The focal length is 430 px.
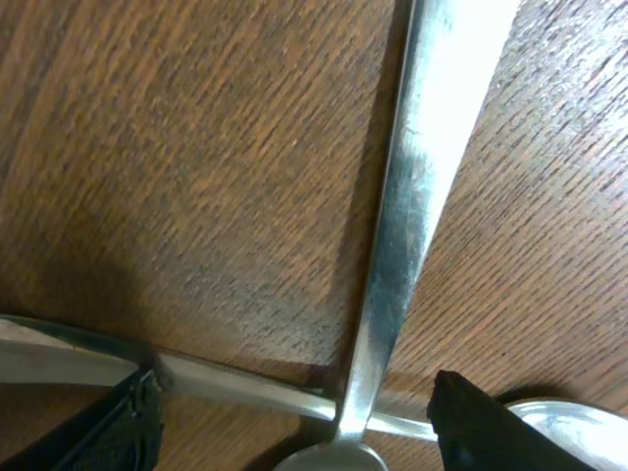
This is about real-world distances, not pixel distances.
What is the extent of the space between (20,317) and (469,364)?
0.10 meters

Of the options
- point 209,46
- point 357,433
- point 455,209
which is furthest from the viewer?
point 357,433

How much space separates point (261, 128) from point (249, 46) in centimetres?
1.3

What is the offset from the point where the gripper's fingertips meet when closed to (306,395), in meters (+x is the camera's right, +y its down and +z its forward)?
(0.003, 0.006, 0.012)

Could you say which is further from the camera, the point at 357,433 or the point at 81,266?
the point at 357,433

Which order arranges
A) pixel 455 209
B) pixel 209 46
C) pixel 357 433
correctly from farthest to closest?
pixel 357 433 > pixel 455 209 > pixel 209 46

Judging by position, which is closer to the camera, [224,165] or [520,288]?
[224,165]

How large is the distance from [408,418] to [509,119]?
3.26 inches

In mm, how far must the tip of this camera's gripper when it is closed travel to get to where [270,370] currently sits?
9

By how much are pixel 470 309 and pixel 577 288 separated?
0.03 metres

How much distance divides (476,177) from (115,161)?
0.07 metres

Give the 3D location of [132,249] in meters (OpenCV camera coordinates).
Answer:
(-0.034, 0.003, 0.079)

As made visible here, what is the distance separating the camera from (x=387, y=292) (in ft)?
0.30

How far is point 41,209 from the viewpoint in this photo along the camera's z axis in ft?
0.24

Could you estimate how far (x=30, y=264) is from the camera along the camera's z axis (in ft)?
0.25

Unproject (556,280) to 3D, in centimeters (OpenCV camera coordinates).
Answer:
(5.6, 1.1, 10.1)

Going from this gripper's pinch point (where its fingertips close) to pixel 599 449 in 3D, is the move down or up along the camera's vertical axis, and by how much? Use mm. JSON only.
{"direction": "down", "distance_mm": 28}

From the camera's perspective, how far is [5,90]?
6.2cm

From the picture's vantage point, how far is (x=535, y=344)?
0.366ft

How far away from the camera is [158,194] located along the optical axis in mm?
74

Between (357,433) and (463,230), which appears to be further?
(357,433)

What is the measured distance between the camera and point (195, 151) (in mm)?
72

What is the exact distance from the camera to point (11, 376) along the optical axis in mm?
87

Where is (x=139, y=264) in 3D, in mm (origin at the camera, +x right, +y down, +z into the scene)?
(-34, 6, 81)

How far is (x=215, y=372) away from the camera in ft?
0.32

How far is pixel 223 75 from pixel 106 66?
0.058 ft

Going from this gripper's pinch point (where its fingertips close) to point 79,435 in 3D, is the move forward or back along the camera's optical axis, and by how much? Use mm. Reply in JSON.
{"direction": "back", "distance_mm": 33}
